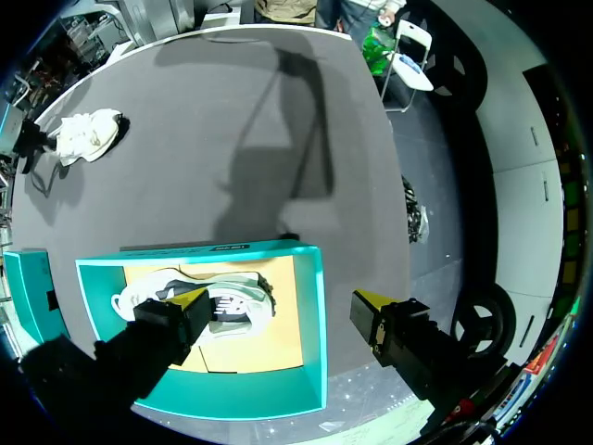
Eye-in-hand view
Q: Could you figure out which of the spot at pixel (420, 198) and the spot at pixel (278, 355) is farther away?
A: spot at pixel (420, 198)
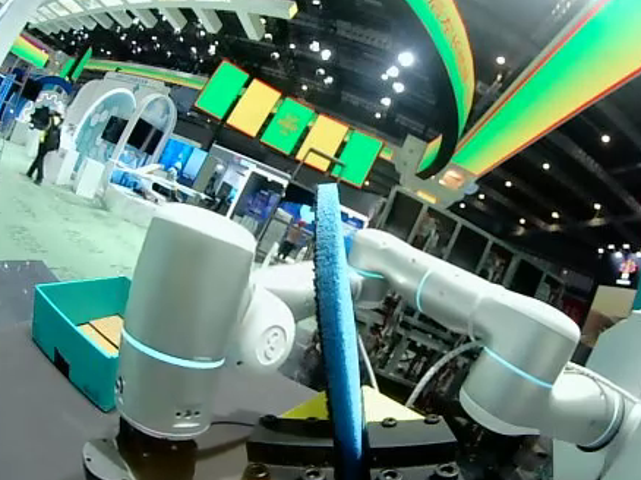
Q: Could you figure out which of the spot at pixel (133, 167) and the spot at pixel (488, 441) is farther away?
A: spot at pixel (133, 167)
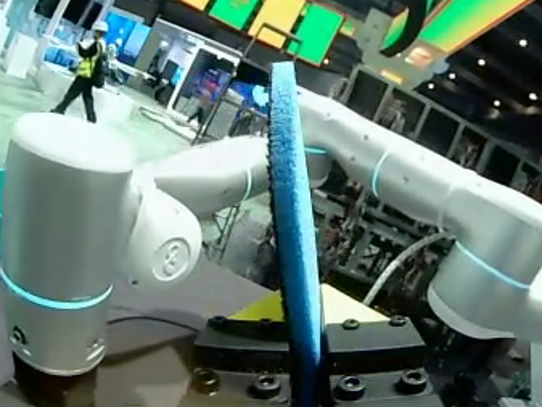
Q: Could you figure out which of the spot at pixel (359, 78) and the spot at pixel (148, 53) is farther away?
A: spot at pixel (148, 53)
